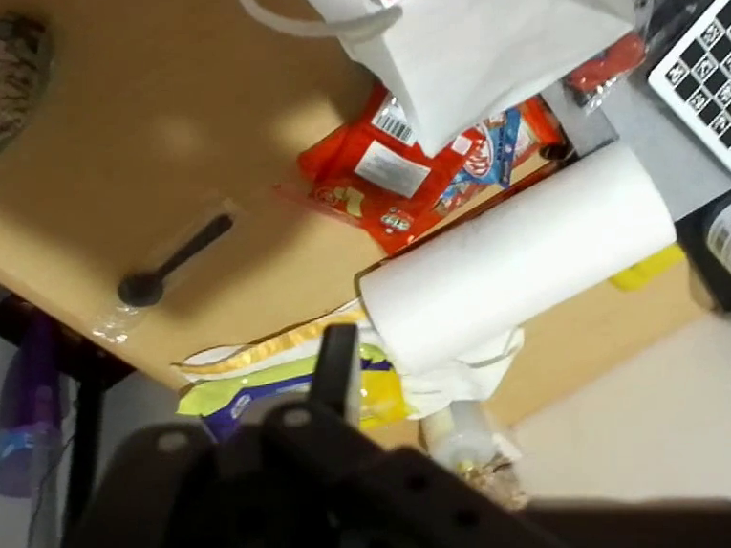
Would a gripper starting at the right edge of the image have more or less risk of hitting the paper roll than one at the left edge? More
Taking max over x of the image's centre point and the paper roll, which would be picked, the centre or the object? The object
